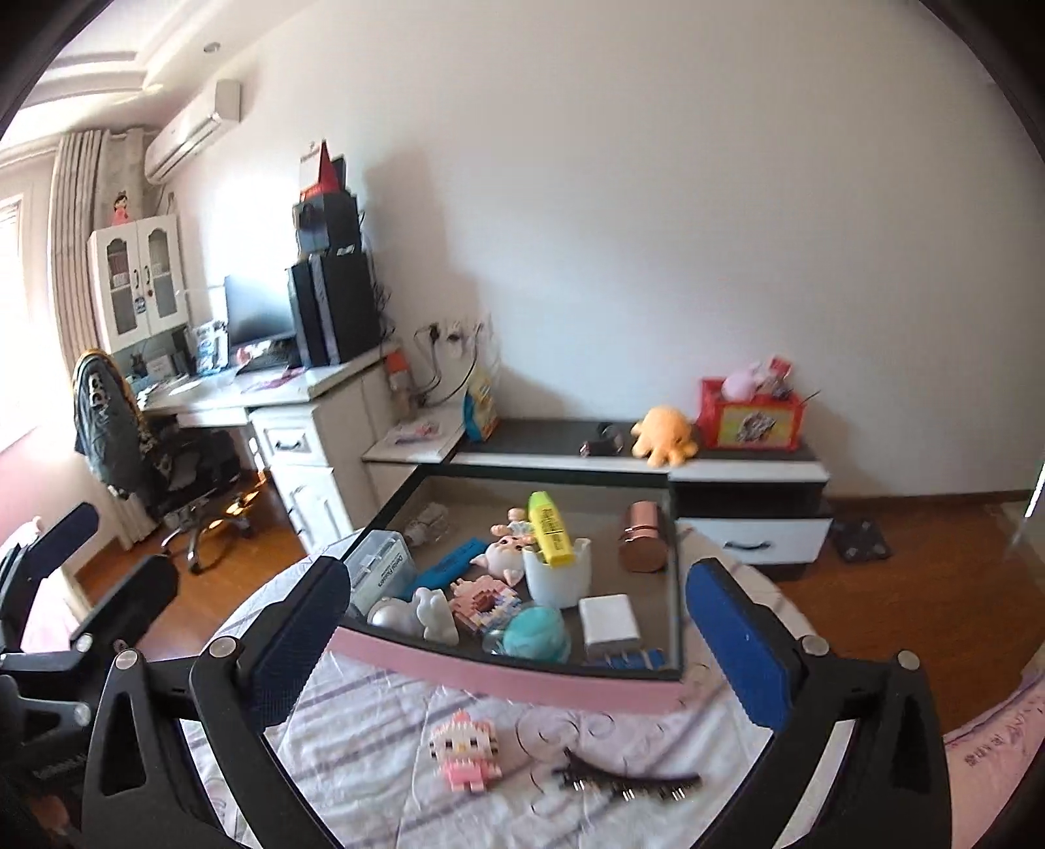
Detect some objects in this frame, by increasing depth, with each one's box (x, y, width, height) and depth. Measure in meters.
pink hello kitty figurine: [429, 711, 73, 82]; 0.193 m
teal round container: [484, 605, 87, 58]; 0.260 m
white power adapter: [579, 594, 62, 66]; 0.268 m
white plastic cup: [523, 538, 69, 71]; 0.299 m
yellow highlighter: [528, 491, 46, 76]; 0.305 m
brown cylindrical container: [618, 501, 51, 72]; 0.332 m
pink hello kitty figurine: [470, 536, 56, 50]; 0.332 m
red toy box: [698, 379, 107, 72]; 1.069 m
orange octopus plush toy: [632, 406, 66, 62]; 1.086 m
black hair clip: [579, 422, 45, 35]; 1.164 m

